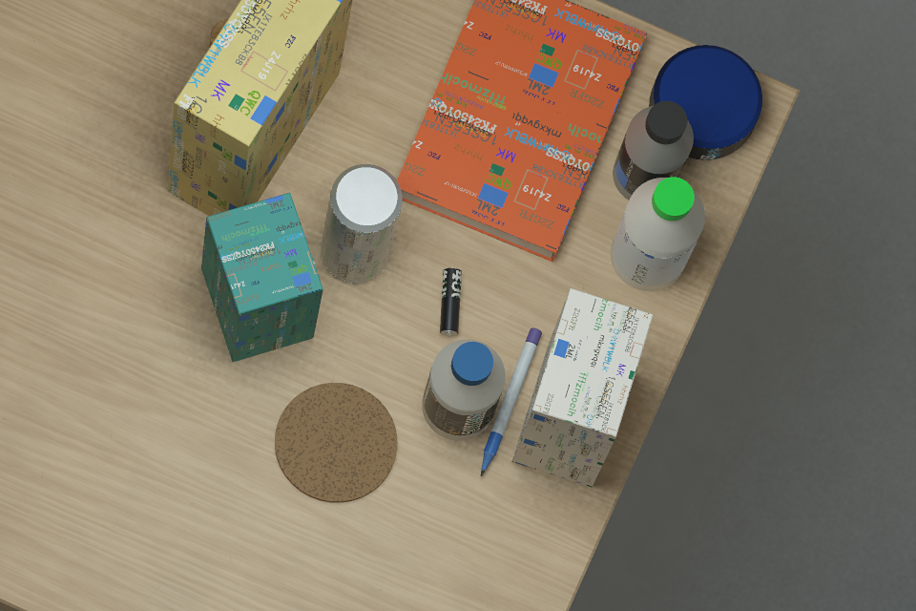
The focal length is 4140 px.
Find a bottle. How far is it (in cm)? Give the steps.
Location: (653, 147)
Edges: (623, 139), (684, 164)
Size in the image = sqrt((684 - 623)**2 + (164 - 139)**2) = 66 px
True size ~ 5.0 cm
Distance from the camera = focal length * true size / size in the image = 4140 * 5.0 / 66 = 313.6 cm
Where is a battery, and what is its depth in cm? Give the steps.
Location: (450, 302)
Edges: (448, 335), (452, 268)
Size in the image = sqrt((452 - 448)**2 + (335 - 268)**2) = 67 px
True size ~ 5.2 cm
Distance from the camera = focal length * true size / size in the image = 4140 * 5.2 / 67 = 321.3 cm
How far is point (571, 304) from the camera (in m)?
3.012
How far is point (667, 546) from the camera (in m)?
4.063
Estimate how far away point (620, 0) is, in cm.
422.6
